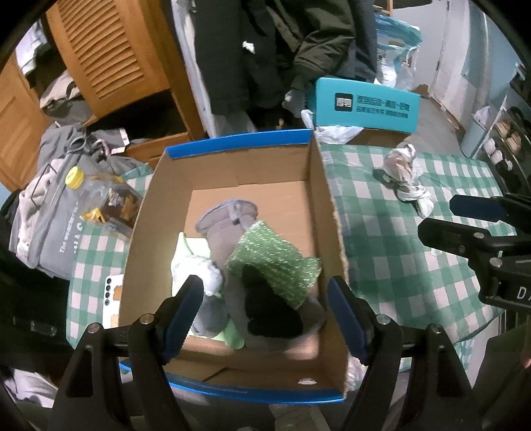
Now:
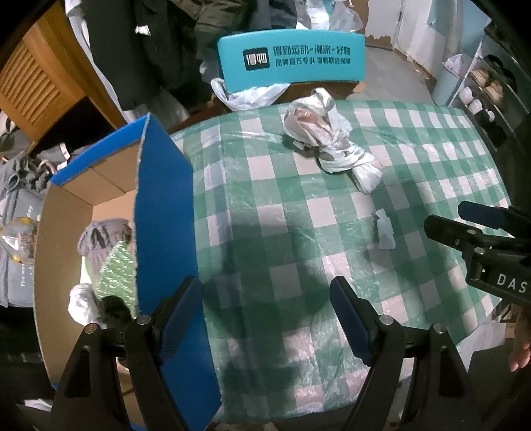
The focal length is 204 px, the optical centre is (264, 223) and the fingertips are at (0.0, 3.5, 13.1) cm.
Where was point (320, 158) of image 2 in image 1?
[399, 189]
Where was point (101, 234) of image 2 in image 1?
[237, 211]
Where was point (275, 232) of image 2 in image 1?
[374, 234]
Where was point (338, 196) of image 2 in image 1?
[407, 217]
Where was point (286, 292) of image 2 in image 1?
[382, 275]
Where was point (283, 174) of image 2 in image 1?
[375, 197]
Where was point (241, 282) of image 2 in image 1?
[357, 264]
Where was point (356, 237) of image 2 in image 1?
[418, 246]
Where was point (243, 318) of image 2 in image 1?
[357, 291]
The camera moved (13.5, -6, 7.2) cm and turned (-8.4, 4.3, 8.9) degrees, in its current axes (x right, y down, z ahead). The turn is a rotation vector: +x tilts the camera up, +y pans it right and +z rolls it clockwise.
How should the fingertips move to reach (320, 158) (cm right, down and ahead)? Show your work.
Match in image 1: (399, 189)
Lens distortion: too large to triangulate
Depth ≈ 23.3 cm
Right of the camera ≈ 6.8 cm
Down from the camera ≈ -8.0 cm
Offset = (right, down, depth) - fingertips = (6.8, -8.0, 23.3) - (0.0, 3.5, 13.1) = (6.8, -11.5, 10.2) cm
Between the fingers? no
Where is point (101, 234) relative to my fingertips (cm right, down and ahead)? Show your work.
Match in image 1: (237, 211)
Lens distortion: too large to triangulate
Depth ≈ 18.7 cm
Right of the camera ≈ -19.6 cm
Down from the camera ≈ 1.3 cm
Offset = (right, down, depth) - fingertips = (-19.6, 1.3, 18.7) - (0.0, 3.5, 13.1) = (-19.6, -2.2, 5.6) cm
Between the fingers? no
